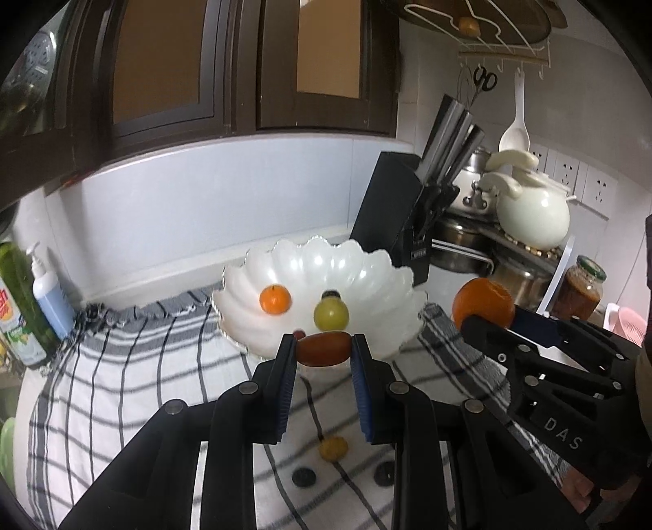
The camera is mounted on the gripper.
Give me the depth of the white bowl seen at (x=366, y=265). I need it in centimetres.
about 41.3 centimetres

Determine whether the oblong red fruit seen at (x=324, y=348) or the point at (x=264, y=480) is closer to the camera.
the oblong red fruit seen at (x=324, y=348)

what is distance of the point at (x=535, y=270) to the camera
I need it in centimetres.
about 33.2 centimetres

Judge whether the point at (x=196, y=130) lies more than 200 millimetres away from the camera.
yes

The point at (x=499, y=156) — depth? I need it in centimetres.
about 31.6 centimetres

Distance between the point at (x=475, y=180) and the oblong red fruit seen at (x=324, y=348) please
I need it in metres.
about 0.468 metres

